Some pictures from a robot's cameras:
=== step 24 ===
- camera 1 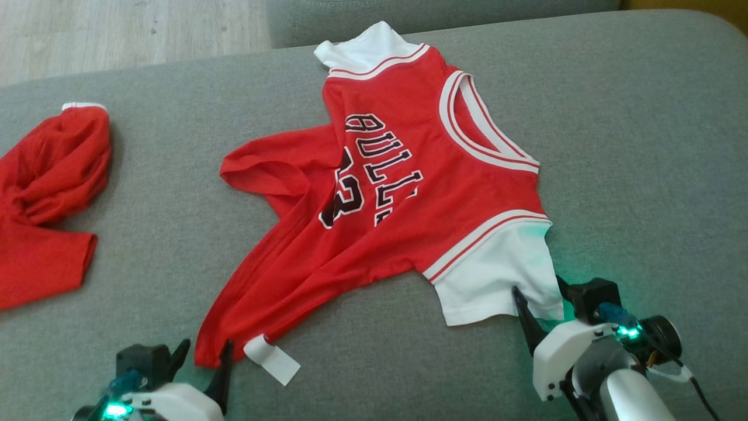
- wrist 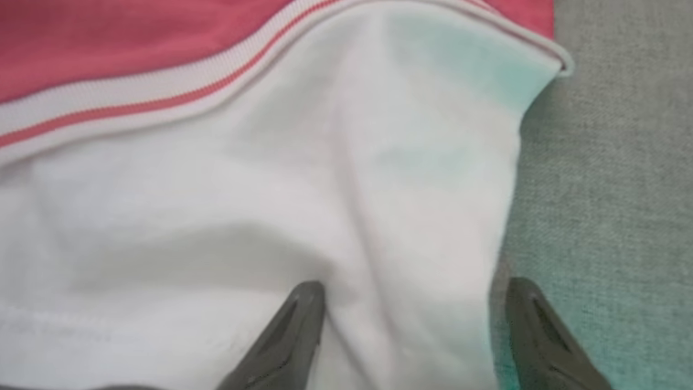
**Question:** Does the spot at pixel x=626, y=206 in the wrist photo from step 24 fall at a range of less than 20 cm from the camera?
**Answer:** Yep.

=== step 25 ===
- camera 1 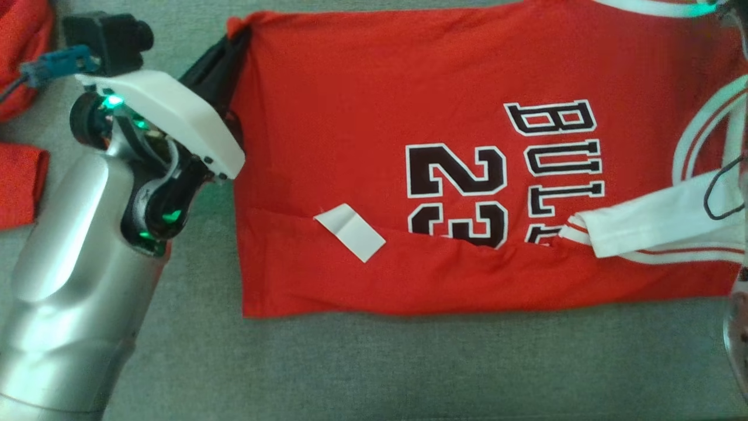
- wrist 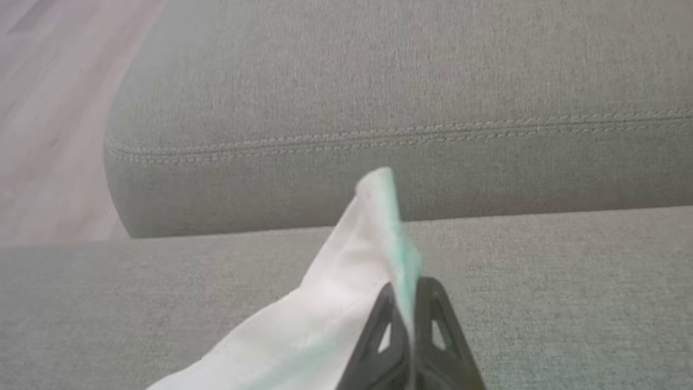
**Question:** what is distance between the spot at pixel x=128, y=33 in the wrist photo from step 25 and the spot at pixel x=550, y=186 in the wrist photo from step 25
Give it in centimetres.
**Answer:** 130.6 cm.

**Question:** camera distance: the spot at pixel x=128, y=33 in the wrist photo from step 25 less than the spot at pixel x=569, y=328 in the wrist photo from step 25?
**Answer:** Nope.

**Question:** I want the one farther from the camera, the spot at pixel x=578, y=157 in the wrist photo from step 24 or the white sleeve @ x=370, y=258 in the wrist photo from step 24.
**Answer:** The spot at pixel x=578, y=157 in the wrist photo from step 24.

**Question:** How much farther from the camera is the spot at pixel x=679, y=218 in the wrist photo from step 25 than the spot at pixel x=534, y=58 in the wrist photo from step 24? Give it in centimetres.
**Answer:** 6.4 cm.

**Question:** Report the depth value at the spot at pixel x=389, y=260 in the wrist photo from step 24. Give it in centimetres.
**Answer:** 8.2 cm.

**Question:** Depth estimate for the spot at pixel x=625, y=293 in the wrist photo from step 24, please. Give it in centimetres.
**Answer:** 9.8 cm.

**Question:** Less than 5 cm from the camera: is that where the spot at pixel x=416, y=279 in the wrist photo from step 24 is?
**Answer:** Nope.

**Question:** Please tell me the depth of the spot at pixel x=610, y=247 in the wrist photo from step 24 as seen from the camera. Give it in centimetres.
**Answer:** 10.4 cm.

